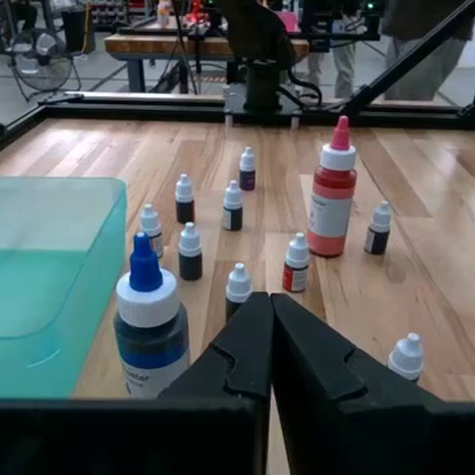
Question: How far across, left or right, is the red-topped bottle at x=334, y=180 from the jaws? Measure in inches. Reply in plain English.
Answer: The off-center distance of the red-topped bottle at x=334, y=180 from the gripper centerline is 2.7 inches right.

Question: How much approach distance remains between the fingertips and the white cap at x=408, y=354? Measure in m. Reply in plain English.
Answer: Ignoring sideways offset, the white cap at x=408, y=354 is ahead of the fingertips along the approach axis by 0.103 metres.

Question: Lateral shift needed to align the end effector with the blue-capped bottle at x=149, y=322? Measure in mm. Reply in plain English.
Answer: Seen from the wrist camera, the blue-capped bottle at x=149, y=322 is offset from the fingertips by 48 millimetres left.

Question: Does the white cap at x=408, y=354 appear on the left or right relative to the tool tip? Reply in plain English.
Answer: With the gripper as reference, the white cap at x=408, y=354 sits to the right.

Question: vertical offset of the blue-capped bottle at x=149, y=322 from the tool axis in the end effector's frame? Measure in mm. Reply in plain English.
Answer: The up/down offset of the blue-capped bottle at x=149, y=322 from the tool axis, in the gripper frame, is 40 millimetres down.

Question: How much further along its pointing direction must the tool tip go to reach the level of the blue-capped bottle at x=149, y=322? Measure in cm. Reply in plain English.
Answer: The fingertips would come level with the blue-capped bottle at x=149, y=322 after a forward move of 6.4 centimetres.

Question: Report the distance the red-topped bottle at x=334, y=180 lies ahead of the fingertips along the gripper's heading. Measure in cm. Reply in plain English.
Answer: The approach depth from the fingertips to the red-topped bottle at x=334, y=180 is about 24.5 centimetres.

